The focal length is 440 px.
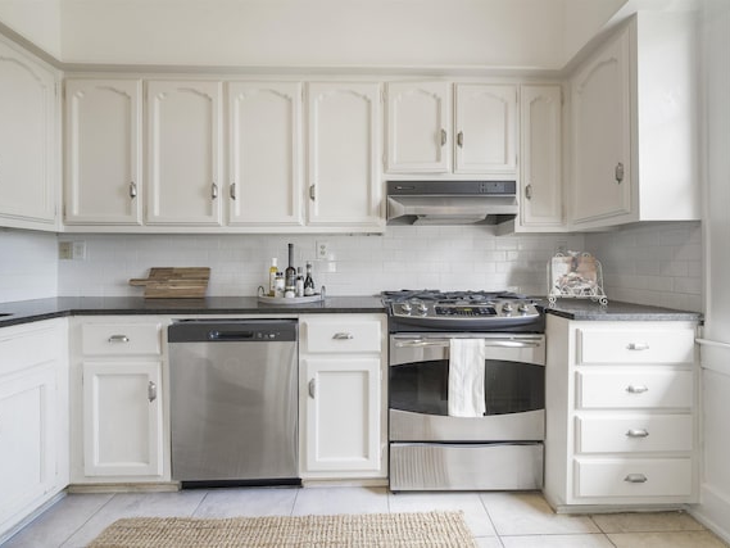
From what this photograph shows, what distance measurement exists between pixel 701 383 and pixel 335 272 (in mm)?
1995

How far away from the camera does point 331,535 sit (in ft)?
6.19

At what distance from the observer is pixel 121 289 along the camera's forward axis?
9.41ft

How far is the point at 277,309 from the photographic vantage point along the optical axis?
2226 millimetres

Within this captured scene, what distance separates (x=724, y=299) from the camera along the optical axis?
1.82m

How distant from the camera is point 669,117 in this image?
1934mm

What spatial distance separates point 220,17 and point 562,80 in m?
1.96

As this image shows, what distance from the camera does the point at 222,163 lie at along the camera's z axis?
99.2 inches

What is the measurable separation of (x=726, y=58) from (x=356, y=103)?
1714 mm

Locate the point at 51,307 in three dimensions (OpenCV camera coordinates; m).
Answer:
(-1.56, 0.17, 2.29)

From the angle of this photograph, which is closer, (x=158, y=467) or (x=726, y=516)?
(x=726, y=516)

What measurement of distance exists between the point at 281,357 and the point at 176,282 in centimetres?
104

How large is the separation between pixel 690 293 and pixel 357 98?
1961 millimetres

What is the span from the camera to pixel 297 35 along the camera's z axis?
8.12 feet

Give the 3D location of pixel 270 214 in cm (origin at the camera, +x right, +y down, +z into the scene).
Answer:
(-53, -33, 253)

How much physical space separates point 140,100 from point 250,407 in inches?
70.3

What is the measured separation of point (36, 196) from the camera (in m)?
2.37

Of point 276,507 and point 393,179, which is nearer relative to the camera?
point 276,507

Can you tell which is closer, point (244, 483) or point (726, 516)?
point (726, 516)

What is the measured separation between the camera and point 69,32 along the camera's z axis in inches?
96.9

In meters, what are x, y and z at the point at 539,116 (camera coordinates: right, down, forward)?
(1.01, -0.91, 2.52)
